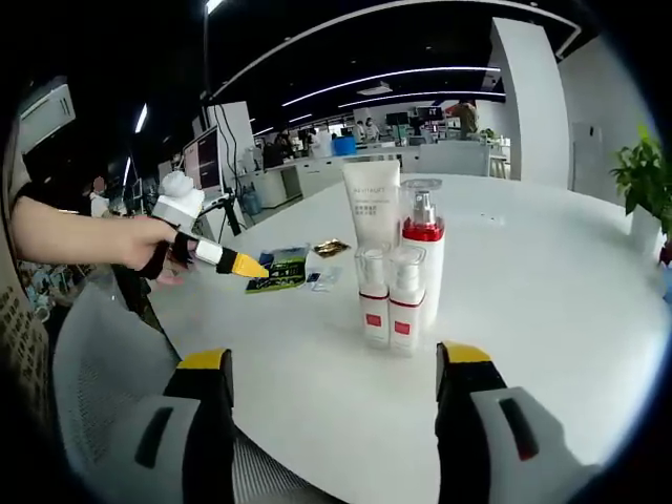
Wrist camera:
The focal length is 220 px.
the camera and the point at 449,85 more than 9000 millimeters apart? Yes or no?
No.
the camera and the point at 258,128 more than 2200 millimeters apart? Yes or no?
Yes.
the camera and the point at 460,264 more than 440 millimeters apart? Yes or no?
No.
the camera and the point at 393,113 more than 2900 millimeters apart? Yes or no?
Yes.
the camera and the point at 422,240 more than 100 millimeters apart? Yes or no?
Yes.
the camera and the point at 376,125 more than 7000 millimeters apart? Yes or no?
No.
